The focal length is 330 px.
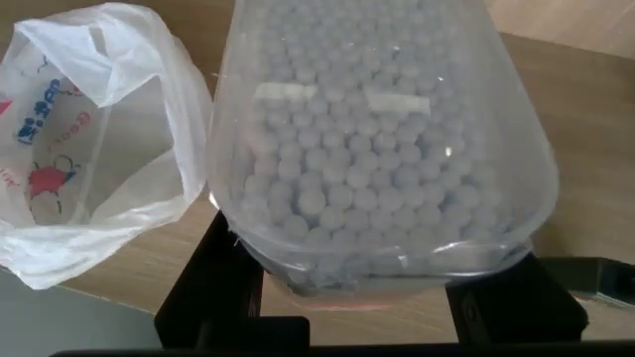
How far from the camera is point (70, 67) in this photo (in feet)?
1.220

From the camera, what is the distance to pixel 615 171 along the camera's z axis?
1.345 ft

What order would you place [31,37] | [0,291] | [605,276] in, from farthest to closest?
[0,291], [31,37], [605,276]

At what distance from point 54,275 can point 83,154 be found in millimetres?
160

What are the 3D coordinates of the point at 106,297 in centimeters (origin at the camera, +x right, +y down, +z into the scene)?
(-23.7, 14.1, 36.3)

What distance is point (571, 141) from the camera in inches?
16.47

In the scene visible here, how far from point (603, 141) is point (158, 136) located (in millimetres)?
580

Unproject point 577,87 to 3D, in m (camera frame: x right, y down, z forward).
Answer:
(0.367, -0.122, 0.435)

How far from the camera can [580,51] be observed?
17.53 inches

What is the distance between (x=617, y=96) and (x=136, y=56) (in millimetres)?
621

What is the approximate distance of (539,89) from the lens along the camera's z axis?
0.435 metres

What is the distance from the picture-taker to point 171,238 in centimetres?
38.0

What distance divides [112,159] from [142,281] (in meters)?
0.157

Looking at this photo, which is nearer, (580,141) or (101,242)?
(101,242)

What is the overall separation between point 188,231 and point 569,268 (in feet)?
1.319

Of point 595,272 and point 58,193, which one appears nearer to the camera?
point 595,272

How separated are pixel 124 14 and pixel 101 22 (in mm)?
25

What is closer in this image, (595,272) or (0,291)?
(595,272)

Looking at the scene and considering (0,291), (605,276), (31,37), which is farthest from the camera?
(0,291)

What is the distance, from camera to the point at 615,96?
434 millimetres

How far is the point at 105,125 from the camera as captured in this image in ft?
1.356

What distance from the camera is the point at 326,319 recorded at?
359 mm

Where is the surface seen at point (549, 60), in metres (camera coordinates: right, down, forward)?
(0.332, -0.161, 0.443)
